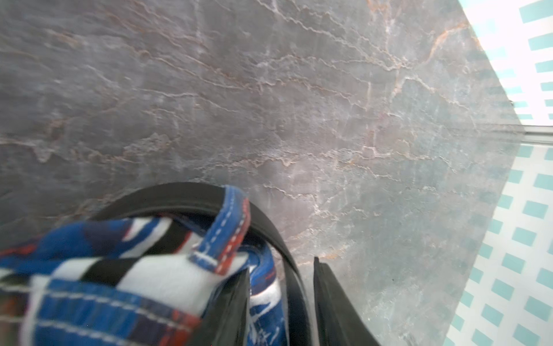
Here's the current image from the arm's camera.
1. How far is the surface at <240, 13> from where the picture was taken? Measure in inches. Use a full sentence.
The distance between the lens and the surface at <240, 13> is 4.4 in.
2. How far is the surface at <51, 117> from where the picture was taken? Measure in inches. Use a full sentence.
The distance between the lens and the surface at <51, 117> is 3.3 in.
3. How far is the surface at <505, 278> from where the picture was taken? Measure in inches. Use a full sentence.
The distance between the lens and the surface at <505, 278> is 17.2 in.
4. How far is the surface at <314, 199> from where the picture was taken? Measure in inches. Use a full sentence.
The distance between the lens and the surface at <314, 199> is 6.6 in.
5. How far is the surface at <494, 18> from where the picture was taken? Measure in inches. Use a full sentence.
The distance between the lens and the surface at <494, 18> is 9.3 in.
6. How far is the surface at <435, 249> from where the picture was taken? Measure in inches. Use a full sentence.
The distance between the lens and the surface at <435, 249> is 12.2 in.
